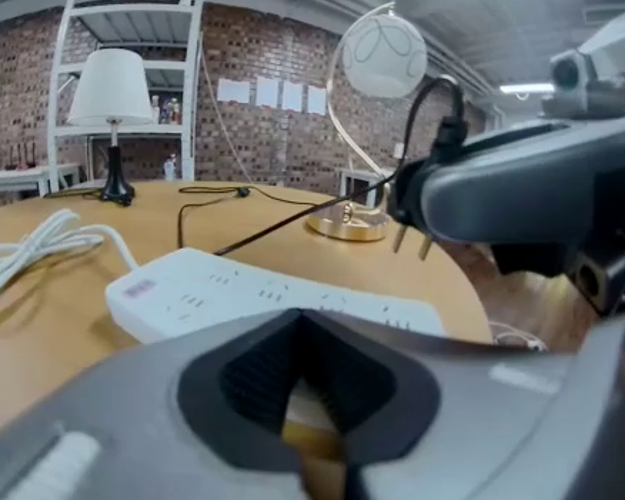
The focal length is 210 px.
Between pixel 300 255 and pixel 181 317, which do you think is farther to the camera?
pixel 300 255

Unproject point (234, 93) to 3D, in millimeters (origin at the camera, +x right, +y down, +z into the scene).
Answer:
(-629, -1272, 1383)

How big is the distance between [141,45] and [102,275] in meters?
1.982

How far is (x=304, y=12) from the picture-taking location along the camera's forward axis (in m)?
1.232

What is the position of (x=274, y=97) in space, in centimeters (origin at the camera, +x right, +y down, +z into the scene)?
(-31.3, -132.2, 154.9)

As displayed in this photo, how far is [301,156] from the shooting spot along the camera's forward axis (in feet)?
6.323

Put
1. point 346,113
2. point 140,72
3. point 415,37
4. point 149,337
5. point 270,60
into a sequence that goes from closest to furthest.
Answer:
point 149,337
point 415,37
point 140,72
point 270,60
point 346,113

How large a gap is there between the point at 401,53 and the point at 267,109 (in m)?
1.753

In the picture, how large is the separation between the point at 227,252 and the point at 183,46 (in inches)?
75.03

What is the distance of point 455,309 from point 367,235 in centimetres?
16.6

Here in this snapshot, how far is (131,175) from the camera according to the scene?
1.292m

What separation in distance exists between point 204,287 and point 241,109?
6.119 feet

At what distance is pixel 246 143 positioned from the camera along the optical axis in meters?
1.624

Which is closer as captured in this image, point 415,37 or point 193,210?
point 415,37

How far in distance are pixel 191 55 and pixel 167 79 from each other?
344 millimetres

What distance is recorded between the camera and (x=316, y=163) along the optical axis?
2034 millimetres

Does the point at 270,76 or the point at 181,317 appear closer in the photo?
the point at 181,317

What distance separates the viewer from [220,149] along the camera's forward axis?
1550 mm

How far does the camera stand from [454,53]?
5.661ft

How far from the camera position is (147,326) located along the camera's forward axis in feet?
0.329

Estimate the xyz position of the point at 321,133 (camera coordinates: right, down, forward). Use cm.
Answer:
(11.2, -114.2, 191.6)

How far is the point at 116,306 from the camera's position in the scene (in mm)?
102

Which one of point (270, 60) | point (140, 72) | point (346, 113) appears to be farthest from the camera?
point (346, 113)
